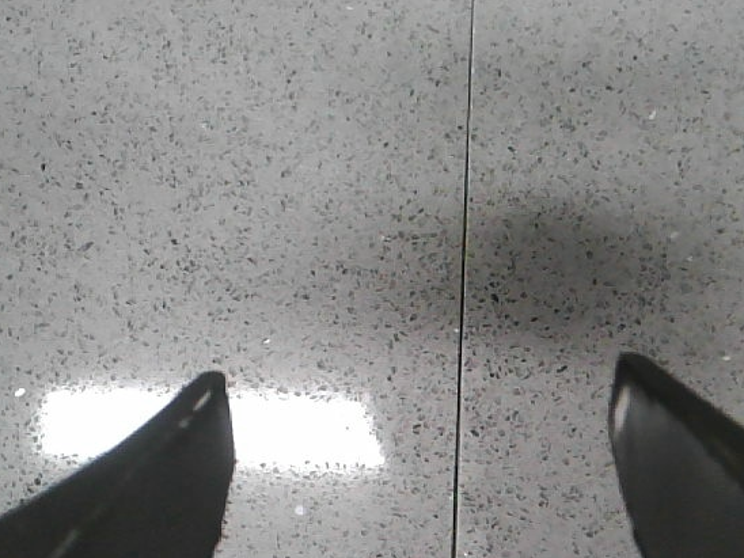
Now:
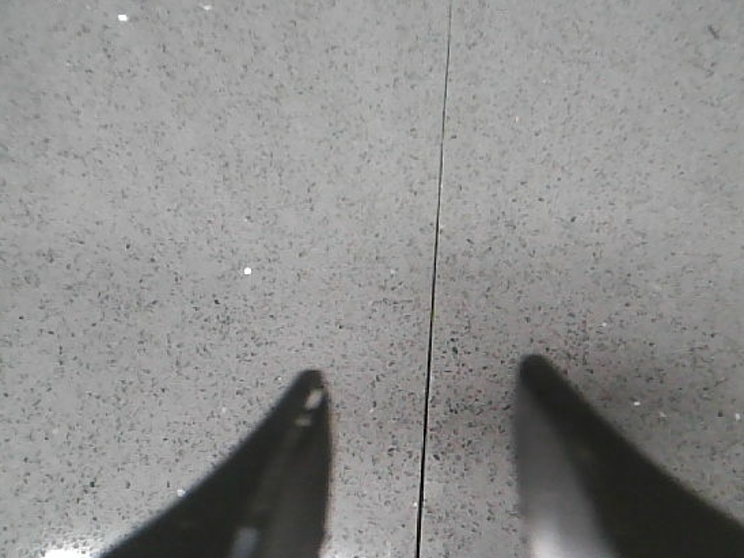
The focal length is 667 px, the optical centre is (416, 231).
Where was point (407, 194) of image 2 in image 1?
[426, 85]
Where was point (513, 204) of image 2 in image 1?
[572, 95]
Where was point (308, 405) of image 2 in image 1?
on the gripper
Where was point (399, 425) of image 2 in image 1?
[426, 396]
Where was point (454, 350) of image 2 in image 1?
[494, 299]
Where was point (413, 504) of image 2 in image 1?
[447, 491]
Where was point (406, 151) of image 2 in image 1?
[422, 20]
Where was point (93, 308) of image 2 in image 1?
[6, 256]
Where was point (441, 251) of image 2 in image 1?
[475, 165]
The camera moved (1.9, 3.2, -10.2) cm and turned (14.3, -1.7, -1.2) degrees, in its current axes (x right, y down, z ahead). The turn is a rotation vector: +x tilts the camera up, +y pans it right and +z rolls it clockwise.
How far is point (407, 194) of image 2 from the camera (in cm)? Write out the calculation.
In image 1: (426, 85)
Lens distortion: small
With the camera's turn undone = (426, 85) rotated by (-14.3, 1.7, 1.2) degrees = (447, 254)
Shift in y = 254 - 194 = 60 px
Pixels from centre = 254 - 231 = 23 px
Depth = (focal length * move down - pixels from centre * move ahead) / shift = (667 * 3.2 - 23 * (-10.2)) / 60 = (2134.4 - (-234.6)) / 60 = 2369 / 60 = 39.5 cm
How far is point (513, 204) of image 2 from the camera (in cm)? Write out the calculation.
In image 1: (572, 95)
Lens distortion: small
With the camera's turn undone = (572, 95) rotated by (-14.3, 1.7, 1.2) degrees = (591, 266)
Shift in x = 591 - 513 = 78 px
Pixels from centre = 591 - 416 = 175 px
Depth = (focal length * move right - pixels from centre * move ahead) / shift = (667 * 1.9 - 175 * (-10.2)) / 78 = (1267.3 - (-1785)) / 78 = 3052.3 / 78 = 39.1 cm
